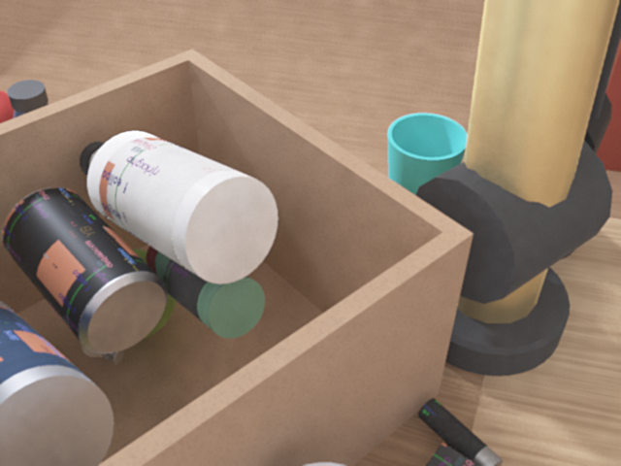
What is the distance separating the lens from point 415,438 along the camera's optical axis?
1.736 feet

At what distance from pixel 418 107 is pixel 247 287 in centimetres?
201.8

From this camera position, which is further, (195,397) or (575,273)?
(575,273)

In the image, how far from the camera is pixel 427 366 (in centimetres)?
50.8

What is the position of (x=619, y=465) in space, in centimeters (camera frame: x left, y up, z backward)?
(-22.1, -16.6, -51.5)

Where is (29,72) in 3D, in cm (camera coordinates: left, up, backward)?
(98.9, 56.5, -254.1)

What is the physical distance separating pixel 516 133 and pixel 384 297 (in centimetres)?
13.9

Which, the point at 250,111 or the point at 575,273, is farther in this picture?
the point at 575,273

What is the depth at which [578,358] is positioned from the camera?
584mm

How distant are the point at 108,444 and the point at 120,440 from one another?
0.140 meters

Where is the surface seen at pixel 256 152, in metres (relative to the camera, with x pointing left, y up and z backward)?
(0.043, 0.064, -0.575)

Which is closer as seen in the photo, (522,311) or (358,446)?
(358,446)

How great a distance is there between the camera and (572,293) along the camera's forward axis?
636 millimetres

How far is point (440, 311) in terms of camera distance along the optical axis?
470 millimetres

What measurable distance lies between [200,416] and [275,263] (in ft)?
0.989

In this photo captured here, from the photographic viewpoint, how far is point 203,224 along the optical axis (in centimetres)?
42.7

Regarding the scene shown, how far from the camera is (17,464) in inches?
14.20

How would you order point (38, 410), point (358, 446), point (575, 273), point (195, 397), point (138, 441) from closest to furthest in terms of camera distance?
point (138, 441), point (38, 410), point (358, 446), point (195, 397), point (575, 273)

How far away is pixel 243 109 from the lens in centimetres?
55.9

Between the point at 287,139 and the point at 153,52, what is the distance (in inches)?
89.25

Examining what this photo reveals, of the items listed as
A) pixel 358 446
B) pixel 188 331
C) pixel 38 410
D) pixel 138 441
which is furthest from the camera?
pixel 188 331

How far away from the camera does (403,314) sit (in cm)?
43.3

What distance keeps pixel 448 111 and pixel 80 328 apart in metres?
2.065
